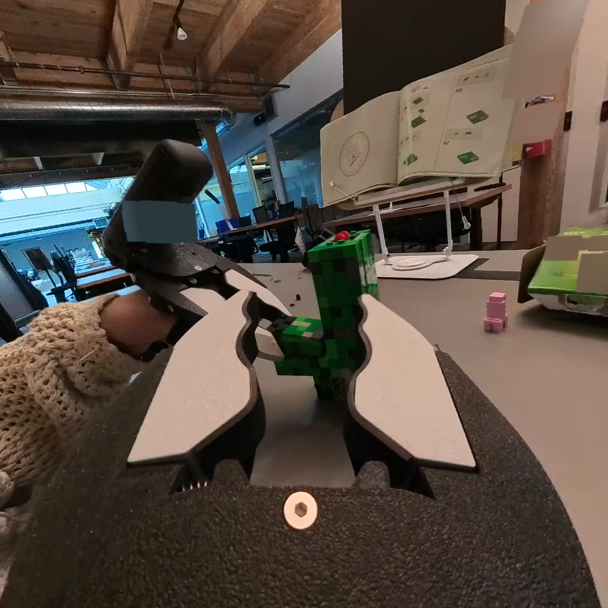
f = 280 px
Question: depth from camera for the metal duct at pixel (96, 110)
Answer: 12.8 ft

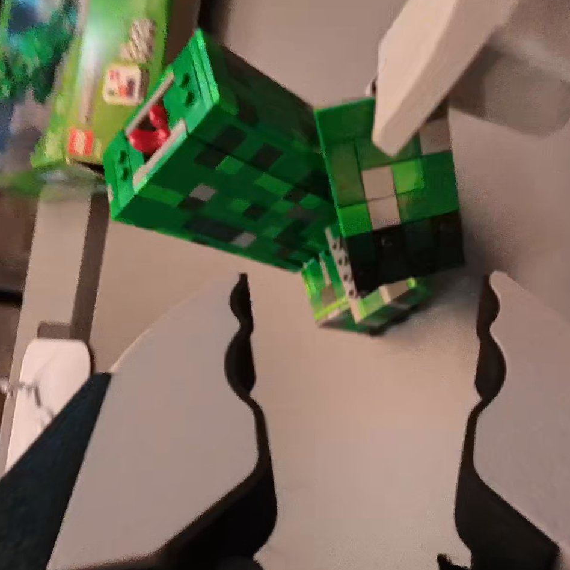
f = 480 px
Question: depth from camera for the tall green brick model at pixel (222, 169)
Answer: 0.6 ft

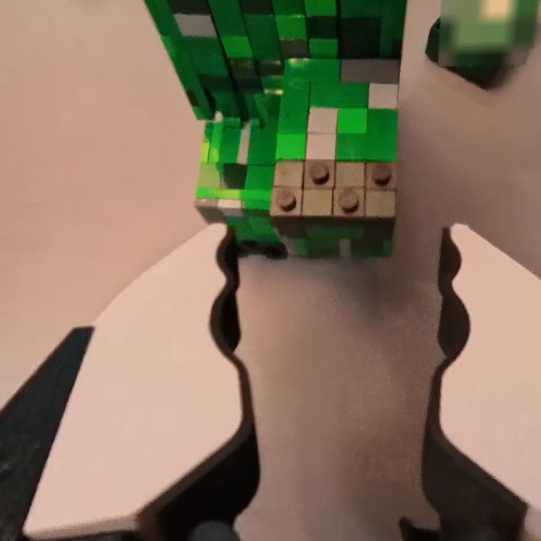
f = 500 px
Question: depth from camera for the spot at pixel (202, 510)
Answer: 0.2 ft

